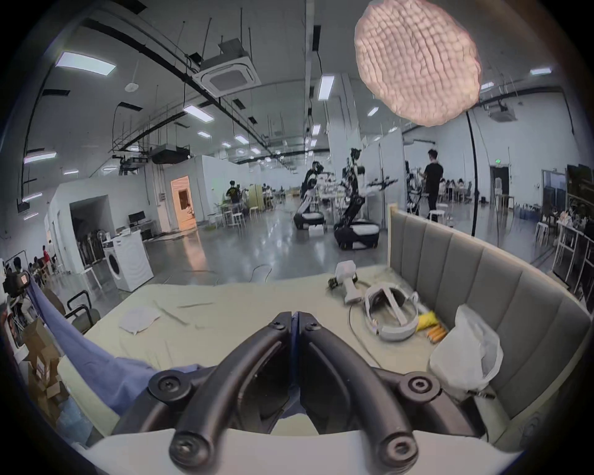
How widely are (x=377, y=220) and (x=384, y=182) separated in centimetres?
158.9

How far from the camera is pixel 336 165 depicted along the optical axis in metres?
5.589

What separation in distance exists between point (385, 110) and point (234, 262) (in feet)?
28.791

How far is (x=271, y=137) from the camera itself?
7321mm

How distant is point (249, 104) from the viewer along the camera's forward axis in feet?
20.039

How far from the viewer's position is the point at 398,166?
2284 millimetres

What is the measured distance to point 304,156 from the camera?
724.0 cm

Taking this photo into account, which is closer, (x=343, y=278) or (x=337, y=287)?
(x=343, y=278)

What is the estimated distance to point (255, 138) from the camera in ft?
22.602

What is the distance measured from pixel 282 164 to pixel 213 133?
11.482 ft

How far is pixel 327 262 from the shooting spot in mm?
2355

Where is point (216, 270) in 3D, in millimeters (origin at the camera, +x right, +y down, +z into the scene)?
(-1249, 504, 2500)

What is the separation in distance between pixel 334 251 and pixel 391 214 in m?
1.778

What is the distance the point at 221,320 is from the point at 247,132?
807.1cm

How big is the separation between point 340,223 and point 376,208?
1.504 metres

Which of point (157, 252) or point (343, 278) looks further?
point (157, 252)

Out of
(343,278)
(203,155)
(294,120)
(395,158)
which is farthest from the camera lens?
(294,120)

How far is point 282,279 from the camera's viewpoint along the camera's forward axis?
6.768ft

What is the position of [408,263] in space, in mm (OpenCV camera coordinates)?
(580, 135, 794)

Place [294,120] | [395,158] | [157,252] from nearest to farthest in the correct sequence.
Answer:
[395,158] → [157,252] → [294,120]

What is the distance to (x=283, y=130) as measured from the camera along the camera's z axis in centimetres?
720.9

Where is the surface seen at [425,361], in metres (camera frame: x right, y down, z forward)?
(0.427, 0.412, 0.381)
